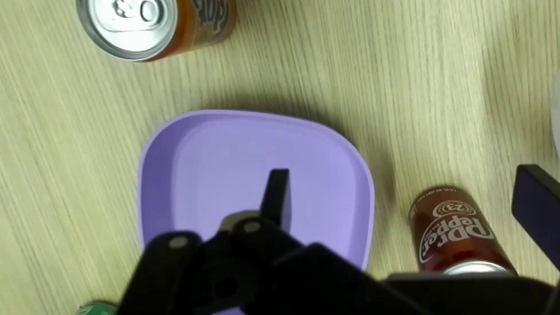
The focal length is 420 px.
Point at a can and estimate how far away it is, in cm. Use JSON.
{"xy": [154, 0], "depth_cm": 20.9}
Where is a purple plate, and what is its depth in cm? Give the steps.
Position in the image: (215, 150)
Opposite edges: (139, 171), (373, 197)
Size in the image = √((373 − 139)² + (197 − 171)²) = 235 px
Real size ≈ 18.1 cm
Depth = focal length × real size / size in the image = 420 × 18.1 / 235 = 32.3 cm
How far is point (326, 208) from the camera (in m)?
0.346
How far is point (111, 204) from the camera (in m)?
0.365
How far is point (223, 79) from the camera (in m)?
0.324
